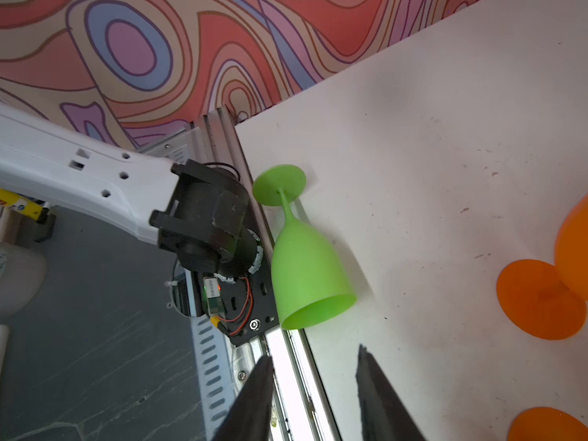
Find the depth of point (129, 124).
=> 50.4 cm
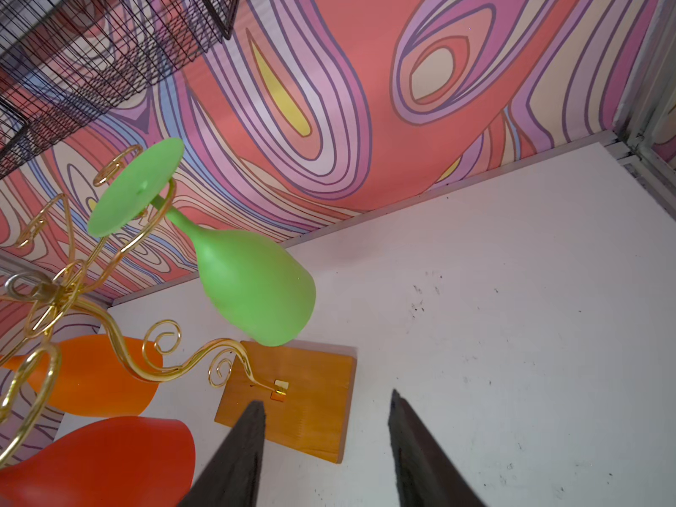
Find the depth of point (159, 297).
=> 69.3 cm
